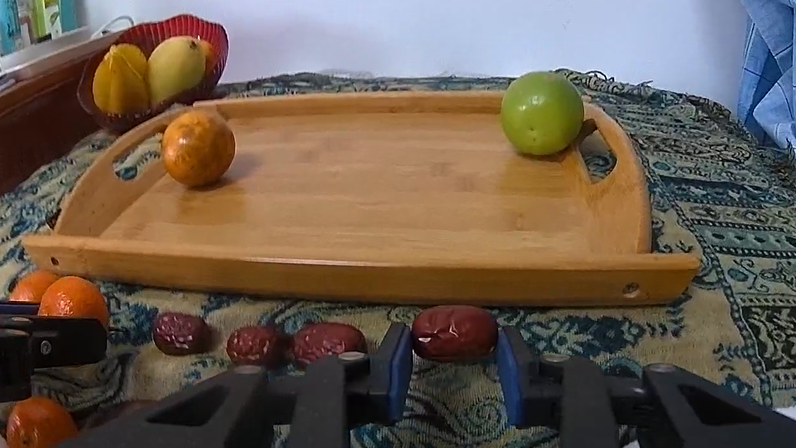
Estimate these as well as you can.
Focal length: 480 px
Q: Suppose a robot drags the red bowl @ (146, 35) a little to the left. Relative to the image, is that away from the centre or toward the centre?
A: away from the centre
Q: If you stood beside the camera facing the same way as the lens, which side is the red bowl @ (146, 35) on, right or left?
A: left
